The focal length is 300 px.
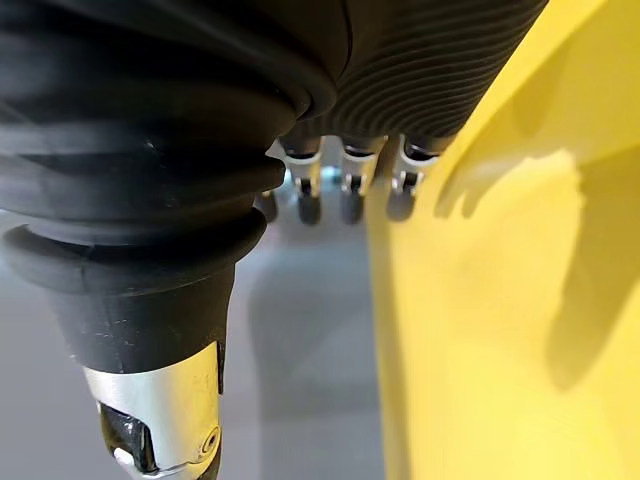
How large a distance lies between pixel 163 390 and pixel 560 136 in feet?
0.580

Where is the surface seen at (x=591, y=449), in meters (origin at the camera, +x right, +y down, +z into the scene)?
(0.096, 0.068, 0.101)

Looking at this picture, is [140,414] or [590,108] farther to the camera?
[590,108]

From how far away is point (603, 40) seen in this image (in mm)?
110

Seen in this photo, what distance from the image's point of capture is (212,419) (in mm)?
93

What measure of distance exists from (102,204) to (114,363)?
0.042 m

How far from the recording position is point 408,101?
74mm

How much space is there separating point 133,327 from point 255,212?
36 millimetres

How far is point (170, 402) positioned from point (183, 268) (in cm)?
4.4

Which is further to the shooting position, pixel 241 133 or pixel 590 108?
pixel 590 108

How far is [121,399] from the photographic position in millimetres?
74

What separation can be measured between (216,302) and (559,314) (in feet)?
0.427

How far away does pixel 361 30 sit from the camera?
0.171 feet

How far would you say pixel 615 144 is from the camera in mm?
109

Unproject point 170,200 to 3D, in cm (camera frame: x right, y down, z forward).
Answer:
(-2.3, -0.8, 4.8)

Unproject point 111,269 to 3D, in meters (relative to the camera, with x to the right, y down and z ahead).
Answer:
(-0.035, 0.003, 0.052)

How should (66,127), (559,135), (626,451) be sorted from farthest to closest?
(559,135), (626,451), (66,127)

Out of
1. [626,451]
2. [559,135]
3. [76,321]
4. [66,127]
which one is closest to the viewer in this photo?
[66,127]

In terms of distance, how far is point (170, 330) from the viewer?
0.221 feet

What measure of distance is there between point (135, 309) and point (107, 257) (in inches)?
0.55

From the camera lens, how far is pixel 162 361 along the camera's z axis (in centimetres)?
7.1

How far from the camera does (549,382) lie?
12.0cm
